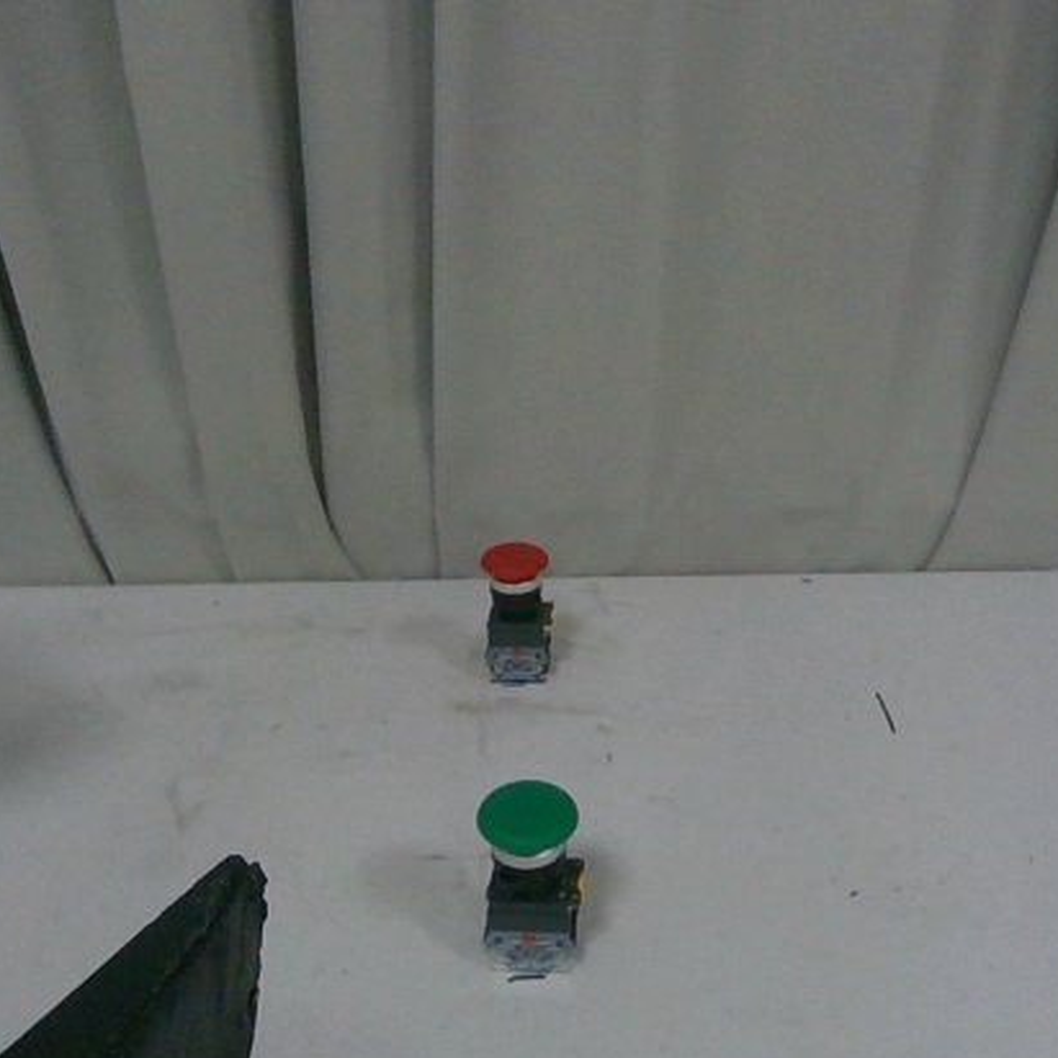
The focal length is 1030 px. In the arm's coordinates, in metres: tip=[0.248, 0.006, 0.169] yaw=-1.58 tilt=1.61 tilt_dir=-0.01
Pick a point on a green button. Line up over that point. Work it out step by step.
Green button: pixel (529, 873)
Where the gripper would land: below the image
Error right in the image ≈ -0.023 m
Error up in the image ≈ 0.219 m
Image right, in the arm's axes = (cos(yaw), sin(yaw)) = (cos(-1.58), sin(-1.58)) = (-0.009, -1.000)
Image up, in the arm's axes = (-sin(yaw), cos(yaw)) = (1.000, -0.009)
Move = error right · image right + error up · image up = -0.023 · (-0.009, -1.000) + 0.219 · (1.000, -0.009) = (0.219, 0.021) m
Goal = tip + move = (0.248, 0.006) + (0.219, 0.021) = (0.467, 0.027) m
Length of the move = √(0.219² + 0.021²) = 0.220 m
Lined up already (within 0.02 m)? 0.220 ≥ 0.02, so no
